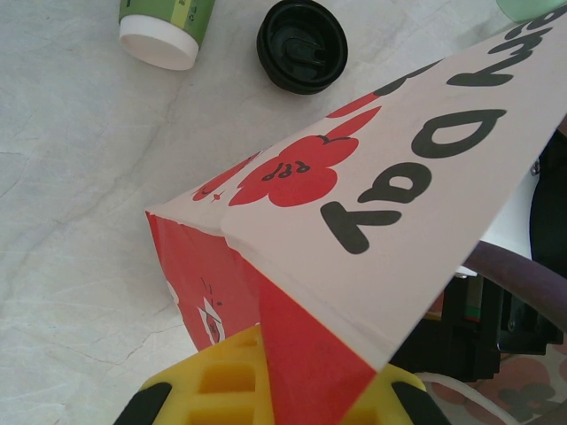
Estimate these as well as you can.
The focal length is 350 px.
The surface at (105, 149) has a depth from the camera of 30.0 cm.
The image puts the surface at (142, 251) at a depth of 30.5 cm.
From the lens, the surface at (112, 385) is about 29.0 cm away.
Measured from the camera, the surface at (112, 96) is 30.5 cm away.
The straight-line distance between the surface at (29, 57) and the surface at (112, 96) is 6.8 cm.
The front-to-back separation from the surface at (29, 57) back to the surface at (320, 108) is 8.8 cm.
The image puts the surface at (183, 19) at a depth of 26.6 cm.
The surface at (105, 149) lies at a distance from the surface at (142, 251) of about 9.4 cm.
